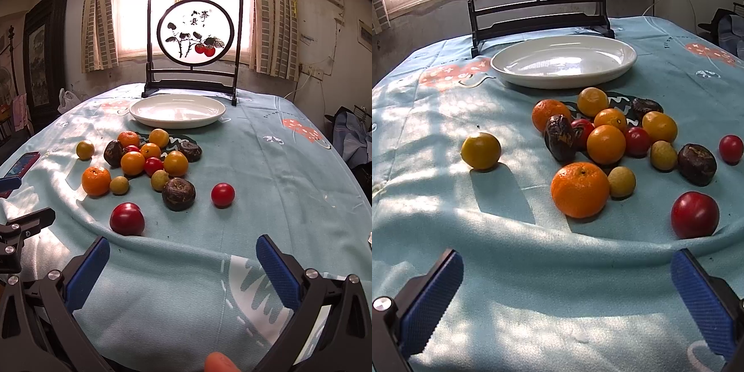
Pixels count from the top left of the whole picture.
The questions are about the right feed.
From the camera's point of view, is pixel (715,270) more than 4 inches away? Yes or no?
Yes.
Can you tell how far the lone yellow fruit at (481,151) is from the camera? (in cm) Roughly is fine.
About 24 centimeters.
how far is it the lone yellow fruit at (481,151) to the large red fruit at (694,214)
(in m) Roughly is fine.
About 0.20 meters.
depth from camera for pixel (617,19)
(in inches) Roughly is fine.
About 28 inches.
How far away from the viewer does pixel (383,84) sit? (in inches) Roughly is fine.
About 18 inches.
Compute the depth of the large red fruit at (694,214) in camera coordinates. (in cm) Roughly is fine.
About 16 centimeters.
